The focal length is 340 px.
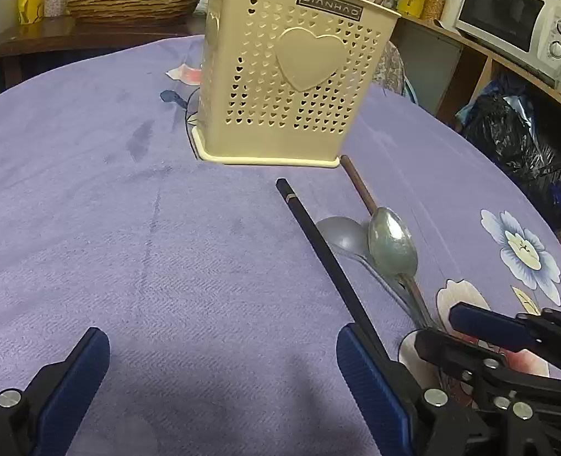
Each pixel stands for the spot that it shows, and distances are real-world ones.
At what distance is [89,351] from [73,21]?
986 millimetres

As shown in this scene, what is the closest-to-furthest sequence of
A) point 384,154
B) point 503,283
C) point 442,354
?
point 442,354, point 503,283, point 384,154

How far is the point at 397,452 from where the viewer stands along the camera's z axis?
0.066 meters

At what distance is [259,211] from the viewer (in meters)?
0.233

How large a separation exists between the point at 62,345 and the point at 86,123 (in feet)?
0.719

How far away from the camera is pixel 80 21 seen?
0.627 m

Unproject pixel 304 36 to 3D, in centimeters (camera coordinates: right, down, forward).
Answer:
(2.2, -13.3, 21.1)

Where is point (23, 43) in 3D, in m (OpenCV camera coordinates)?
(-0.561, -0.439, 0.521)

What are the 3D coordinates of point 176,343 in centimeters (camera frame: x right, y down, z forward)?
(-4.7, 5.4, 14.6)

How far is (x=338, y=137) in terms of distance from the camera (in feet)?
0.958

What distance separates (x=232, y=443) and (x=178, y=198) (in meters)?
0.157

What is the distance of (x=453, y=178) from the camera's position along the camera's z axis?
1.271ft

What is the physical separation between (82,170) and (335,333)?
0.204m

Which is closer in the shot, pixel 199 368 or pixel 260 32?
pixel 199 368

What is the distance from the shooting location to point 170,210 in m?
0.209

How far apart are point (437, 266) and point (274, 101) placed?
0.179 metres

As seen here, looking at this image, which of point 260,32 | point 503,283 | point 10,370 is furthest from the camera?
point 503,283

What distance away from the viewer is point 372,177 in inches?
12.54

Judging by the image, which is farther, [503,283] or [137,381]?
[503,283]

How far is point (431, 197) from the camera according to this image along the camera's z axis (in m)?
0.328

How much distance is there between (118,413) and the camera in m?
0.113

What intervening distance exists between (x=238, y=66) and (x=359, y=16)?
0.325 feet

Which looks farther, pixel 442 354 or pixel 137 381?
pixel 442 354
